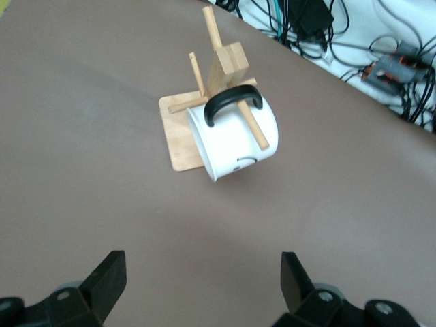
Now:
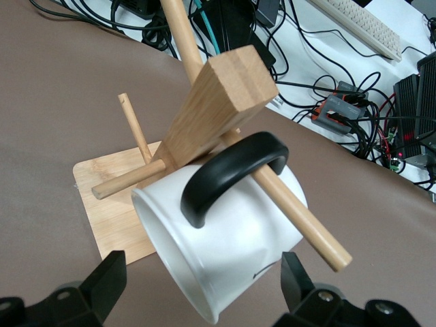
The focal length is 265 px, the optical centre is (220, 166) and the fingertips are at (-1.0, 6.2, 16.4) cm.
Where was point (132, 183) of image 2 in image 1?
[188, 107]
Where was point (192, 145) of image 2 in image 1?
[215, 88]
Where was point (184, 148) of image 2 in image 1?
[213, 89]
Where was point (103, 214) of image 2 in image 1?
[175, 134]
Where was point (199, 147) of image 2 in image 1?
[218, 89]
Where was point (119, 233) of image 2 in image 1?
[184, 148]
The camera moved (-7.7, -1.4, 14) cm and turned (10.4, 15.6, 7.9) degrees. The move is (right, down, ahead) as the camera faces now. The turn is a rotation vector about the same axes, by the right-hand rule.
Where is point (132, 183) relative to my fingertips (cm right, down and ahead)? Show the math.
In image 1: (188, 107)
Lens distortion: small
Corrected for the turn = (188, 107) rotated by (-10.4, -15.6, -7.9) degrees = (107, 164)
Shift in x = 107 - 132 = -25 px
Pixels from centre = 107 - 220 = -113 px
Depth = (focal length * move right - pixels from centre * move ahead) / shift = (265 * (-7.7) - (-113) * 14) / (-25) = (-2040.5 - (-1582)) / (-25) = -458.5 / (-25) = 18.3 cm
Right of the camera = (x - centre x) * depth / focal length = (132 - 220) * 18.3 / 265 = -6.1 cm
Down from the camera = (y - centre y) * depth / focal length = (183 - 166) * 18.3 / 265 = 1.2 cm
From the fingertips = (right, down, depth) - fingertips = (-6.1, 1.2, 18.3) - (-1.0, 6.2, 16.4) = (-5.1, -5.0, 1.9) cm
Between the fingers? no
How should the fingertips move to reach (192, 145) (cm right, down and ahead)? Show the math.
In image 1: (215, 88)
Lens distortion: small
Corrected for the turn = (215, 88) rotated by (-10.4, -15.6, -7.9) degrees = (134, 142)
Shift in x = 134 - 192 = -58 px
Pixels from centre = 134 - 220 = -86 px
Depth = (focal length * move right - pixels from centre * move ahead) / shift = (265 * (-7.7) - (-86) * 14) / (-58) = (-2040.5 - (-1204)) / (-58) = -836.5 / (-58) = 14.4 cm
Right of the camera = (x - centre x) * depth / focal length = (192 - 220) * 14.4 / 265 = -1.5 cm
Down from the camera = (y - centre y) * depth / focal length = (145 - 166) * 14.4 / 265 = -1.1 cm
From the fingertips = (right, down, depth) - fingertips = (-1.5, -1.1, 14.4) - (-1.0, 6.2, 16.4) = (-0.5, -7.3, -2.0) cm
Between the fingers? no
